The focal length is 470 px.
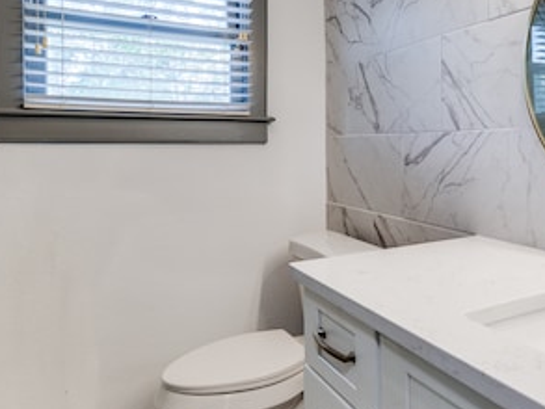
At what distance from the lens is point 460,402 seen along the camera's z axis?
61 centimetres

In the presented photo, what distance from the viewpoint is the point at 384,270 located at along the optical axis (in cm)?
96

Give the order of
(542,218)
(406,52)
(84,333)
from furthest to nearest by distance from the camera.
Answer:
(84,333)
(406,52)
(542,218)

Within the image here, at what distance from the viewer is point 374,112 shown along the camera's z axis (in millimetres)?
1748

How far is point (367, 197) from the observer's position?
184cm

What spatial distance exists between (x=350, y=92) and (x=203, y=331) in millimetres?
1120

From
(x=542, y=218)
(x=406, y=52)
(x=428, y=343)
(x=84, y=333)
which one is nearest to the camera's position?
(x=428, y=343)

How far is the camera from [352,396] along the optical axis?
869mm

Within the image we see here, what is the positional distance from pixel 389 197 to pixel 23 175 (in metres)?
1.25

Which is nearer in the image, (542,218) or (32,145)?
(542,218)

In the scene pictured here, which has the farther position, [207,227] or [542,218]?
[207,227]

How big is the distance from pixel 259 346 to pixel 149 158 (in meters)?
0.79

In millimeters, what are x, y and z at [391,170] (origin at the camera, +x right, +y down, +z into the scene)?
(446, -128, 1678)

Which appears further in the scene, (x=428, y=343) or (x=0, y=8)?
(x=0, y=8)

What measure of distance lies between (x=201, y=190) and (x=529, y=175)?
4.11ft

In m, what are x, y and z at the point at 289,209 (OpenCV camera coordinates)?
(0.10, 0.01, 2.10)

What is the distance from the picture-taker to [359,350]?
2.73 feet

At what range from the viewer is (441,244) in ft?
3.92

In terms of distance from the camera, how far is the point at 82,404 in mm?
1915

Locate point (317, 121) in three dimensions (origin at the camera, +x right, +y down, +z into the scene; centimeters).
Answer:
(22, -38, 211)

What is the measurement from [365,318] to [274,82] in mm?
1445

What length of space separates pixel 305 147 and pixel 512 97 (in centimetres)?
108

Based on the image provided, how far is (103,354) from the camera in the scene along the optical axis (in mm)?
1916
